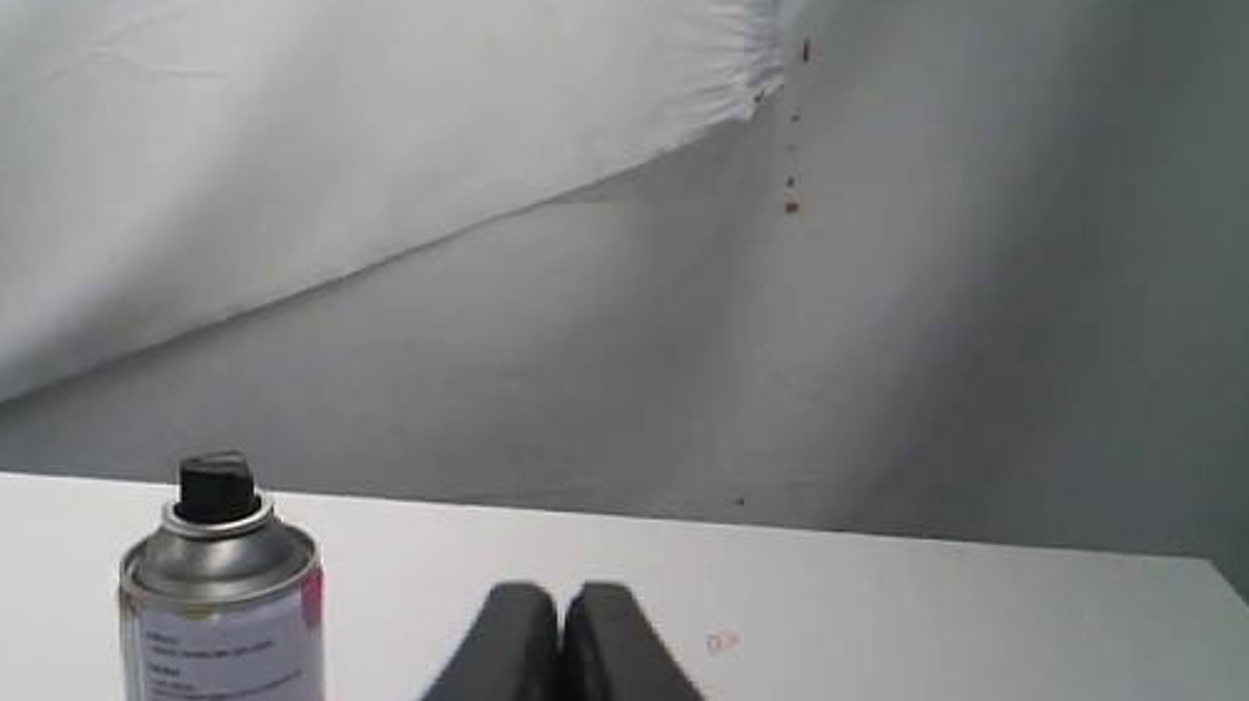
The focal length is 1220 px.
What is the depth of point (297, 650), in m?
0.377
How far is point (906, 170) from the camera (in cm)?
92.0
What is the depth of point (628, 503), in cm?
103.1
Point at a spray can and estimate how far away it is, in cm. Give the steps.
Position in the image: (222, 674)
Endpoints: (124, 685), (323, 675)
Size in pixels = sqrt((323 - 124)**2 + (685 - 675)**2) = 199 px
Physical size ~ 5.9 cm
Distance = focal length * physical size / size in pixels = 1220 * 5.9 / 199 = 36.2 cm
